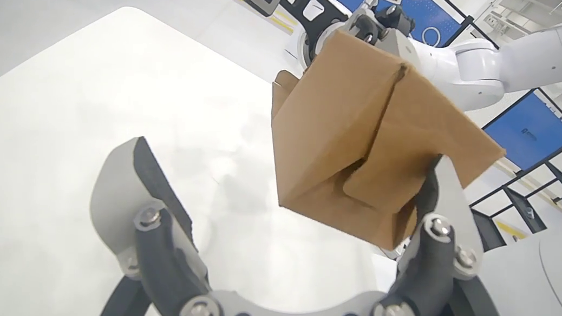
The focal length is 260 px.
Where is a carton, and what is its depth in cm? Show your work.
Pixel: (370, 136)
Opposite edges: (300, 214), (425, 78)
Apparent span = √((425 − 300)² + (214 − 78)²) = 185 px
Real span ≈ 8.0 cm
Depth = focal length × real span / apparent span = 260 × 8.0 / 185 = 11.2 cm
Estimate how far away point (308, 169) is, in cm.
11.2
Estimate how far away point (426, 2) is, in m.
2.611
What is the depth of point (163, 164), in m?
0.347
